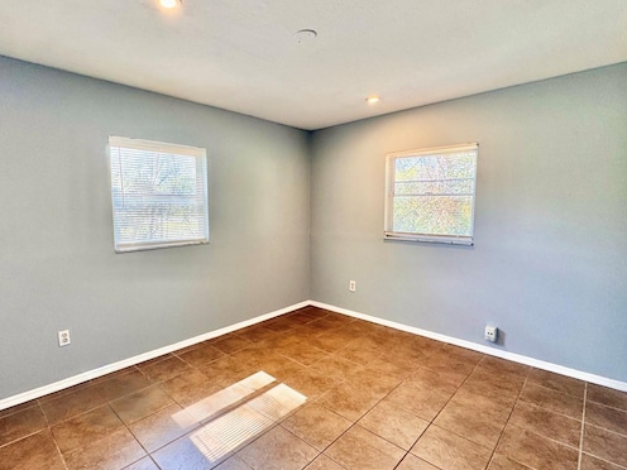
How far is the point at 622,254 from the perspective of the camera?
258 centimetres

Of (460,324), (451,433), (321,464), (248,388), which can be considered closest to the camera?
(321,464)

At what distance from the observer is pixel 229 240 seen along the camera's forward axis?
3.46 m

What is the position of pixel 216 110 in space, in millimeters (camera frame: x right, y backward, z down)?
(-1020, -3244, -1287)

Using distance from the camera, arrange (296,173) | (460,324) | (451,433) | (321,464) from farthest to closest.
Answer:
1. (296,173)
2. (460,324)
3. (451,433)
4. (321,464)

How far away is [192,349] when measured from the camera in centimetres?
305

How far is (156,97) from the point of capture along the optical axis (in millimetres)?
2757

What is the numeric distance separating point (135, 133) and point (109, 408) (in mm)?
2162

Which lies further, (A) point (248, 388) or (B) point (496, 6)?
(A) point (248, 388)

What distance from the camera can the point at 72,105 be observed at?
226 centimetres

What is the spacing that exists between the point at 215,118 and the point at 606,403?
3.94 meters

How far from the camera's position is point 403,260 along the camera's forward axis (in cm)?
366

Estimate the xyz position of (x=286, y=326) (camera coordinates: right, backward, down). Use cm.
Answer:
(-34, -373, 107)

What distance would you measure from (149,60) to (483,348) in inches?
146

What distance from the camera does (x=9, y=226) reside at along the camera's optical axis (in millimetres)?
2007

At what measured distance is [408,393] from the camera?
248 centimetres

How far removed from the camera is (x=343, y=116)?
12.2 ft

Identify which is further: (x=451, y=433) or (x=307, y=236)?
(x=307, y=236)

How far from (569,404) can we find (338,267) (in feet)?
8.05

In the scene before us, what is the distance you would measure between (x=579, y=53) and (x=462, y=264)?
1802mm

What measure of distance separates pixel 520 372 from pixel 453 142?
2114mm

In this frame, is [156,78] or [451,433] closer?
[451,433]

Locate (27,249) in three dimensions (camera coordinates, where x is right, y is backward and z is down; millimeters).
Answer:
(-2042, -2086, 103)
